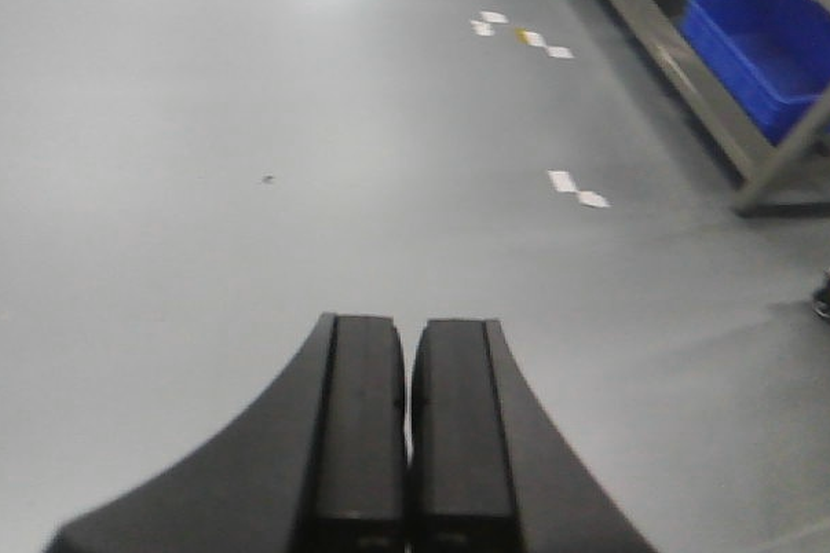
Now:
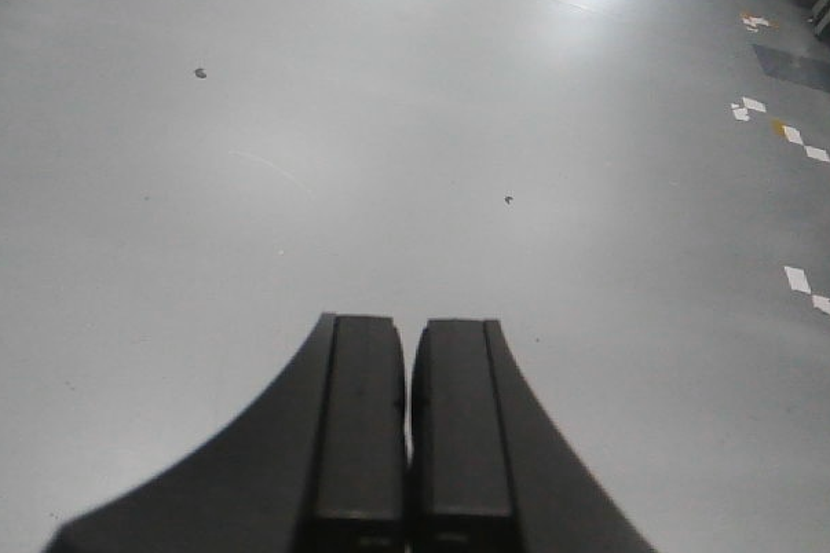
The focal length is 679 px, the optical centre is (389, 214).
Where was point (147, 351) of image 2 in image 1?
[104, 407]
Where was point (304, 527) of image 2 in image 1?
on the gripper
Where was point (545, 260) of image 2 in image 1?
[516, 275]
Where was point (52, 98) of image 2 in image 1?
out of view
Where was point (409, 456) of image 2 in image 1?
on the gripper
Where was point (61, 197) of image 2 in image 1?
[2, 242]
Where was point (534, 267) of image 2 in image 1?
[505, 283]
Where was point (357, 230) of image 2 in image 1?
[321, 257]
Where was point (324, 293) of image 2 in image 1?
[290, 328]
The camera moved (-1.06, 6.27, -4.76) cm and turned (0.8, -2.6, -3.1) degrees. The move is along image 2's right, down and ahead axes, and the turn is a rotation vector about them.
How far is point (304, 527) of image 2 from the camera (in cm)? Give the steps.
Match in image 1: it moves with the camera, so can't triangulate
Depth: about 7.6 cm
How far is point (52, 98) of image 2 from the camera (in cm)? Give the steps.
Match in image 1: out of view, so can't triangulate
Depth: about 143.3 cm
